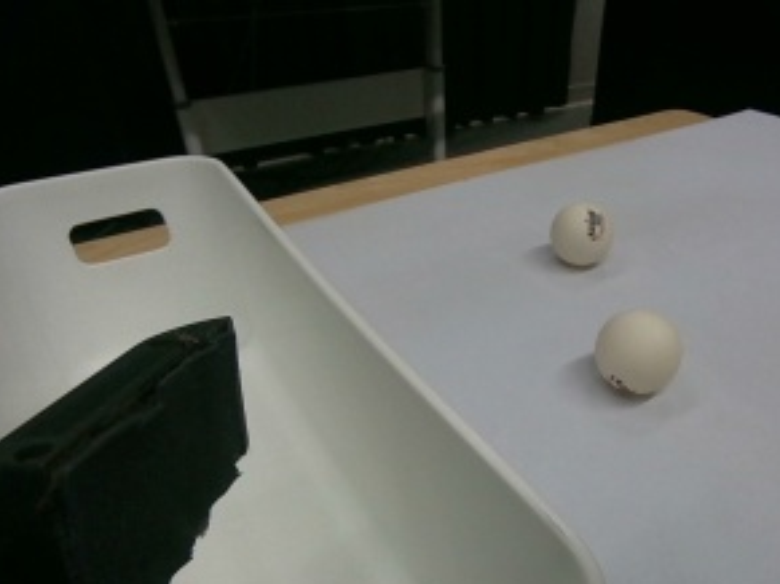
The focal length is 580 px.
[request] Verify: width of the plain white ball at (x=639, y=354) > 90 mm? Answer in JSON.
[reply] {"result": false}
